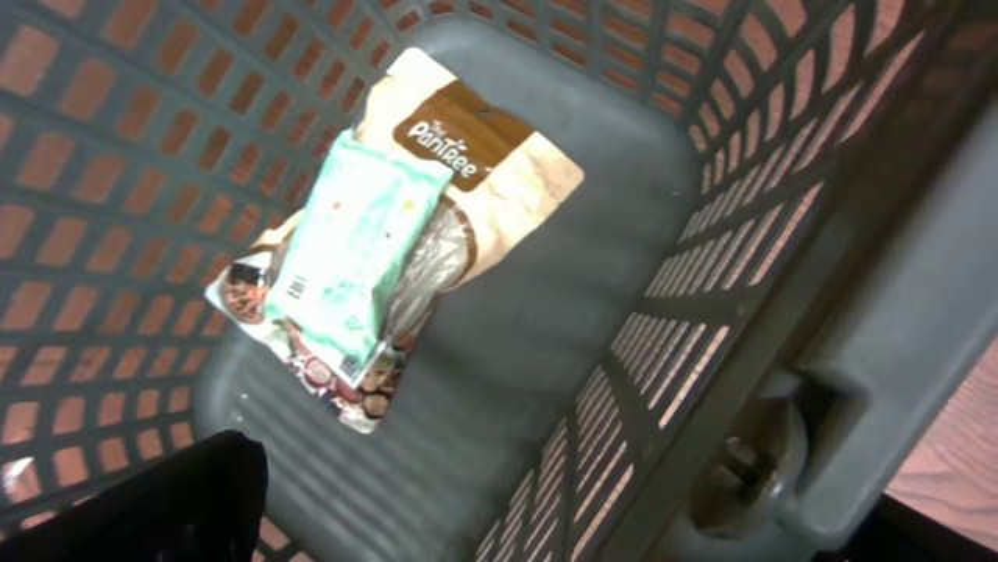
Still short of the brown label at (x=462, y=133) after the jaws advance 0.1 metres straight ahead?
Yep.
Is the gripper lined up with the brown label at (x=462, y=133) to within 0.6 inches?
Nope.
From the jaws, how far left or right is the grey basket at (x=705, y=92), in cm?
That's 10.7 centimetres right.
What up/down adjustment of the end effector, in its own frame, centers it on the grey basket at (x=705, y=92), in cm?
Shift 4.5 centimetres up.
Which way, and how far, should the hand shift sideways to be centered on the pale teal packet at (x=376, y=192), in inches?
Approximately 2.8 inches left.
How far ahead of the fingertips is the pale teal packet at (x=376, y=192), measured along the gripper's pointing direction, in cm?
Roughly 21.3 centimetres ahead of the tips.
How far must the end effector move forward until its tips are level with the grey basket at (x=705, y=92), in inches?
8.2 inches or so.
